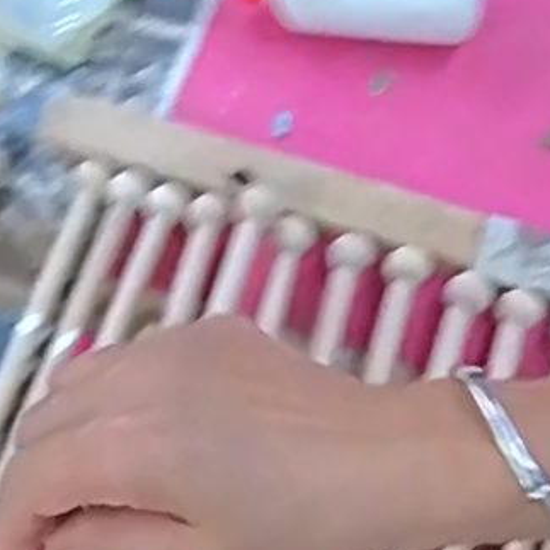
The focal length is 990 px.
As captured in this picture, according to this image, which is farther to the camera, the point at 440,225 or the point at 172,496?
the point at 440,225

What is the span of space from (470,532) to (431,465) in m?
0.022

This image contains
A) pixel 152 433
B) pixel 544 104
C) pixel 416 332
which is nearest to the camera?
pixel 152 433

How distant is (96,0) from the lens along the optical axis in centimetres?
52.0

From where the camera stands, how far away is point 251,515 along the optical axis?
28.0cm

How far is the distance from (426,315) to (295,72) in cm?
14.9

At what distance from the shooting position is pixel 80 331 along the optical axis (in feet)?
1.451

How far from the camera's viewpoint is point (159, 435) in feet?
0.916

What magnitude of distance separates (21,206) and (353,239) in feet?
0.533

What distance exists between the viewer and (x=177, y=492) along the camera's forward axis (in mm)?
280

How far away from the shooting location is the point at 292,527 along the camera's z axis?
0.924 feet

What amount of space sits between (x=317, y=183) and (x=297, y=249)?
0.032m

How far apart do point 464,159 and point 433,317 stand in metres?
0.103

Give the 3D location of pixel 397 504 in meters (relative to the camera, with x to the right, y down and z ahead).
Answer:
(0.036, 0.067, 0.284)

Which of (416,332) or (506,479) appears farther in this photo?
(416,332)

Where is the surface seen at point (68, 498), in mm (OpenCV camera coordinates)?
(-62, 67, 293)

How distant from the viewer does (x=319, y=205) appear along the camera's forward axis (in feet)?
1.485

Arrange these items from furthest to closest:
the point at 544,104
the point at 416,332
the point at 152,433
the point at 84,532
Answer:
the point at 544,104, the point at 416,332, the point at 84,532, the point at 152,433

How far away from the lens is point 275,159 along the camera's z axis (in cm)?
46.1

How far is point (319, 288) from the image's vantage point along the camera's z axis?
1.479 ft

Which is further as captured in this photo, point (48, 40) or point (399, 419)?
point (48, 40)

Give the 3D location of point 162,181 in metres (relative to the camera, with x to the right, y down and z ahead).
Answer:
(-0.052, -0.044, 0.467)

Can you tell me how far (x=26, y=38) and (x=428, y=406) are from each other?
325 mm
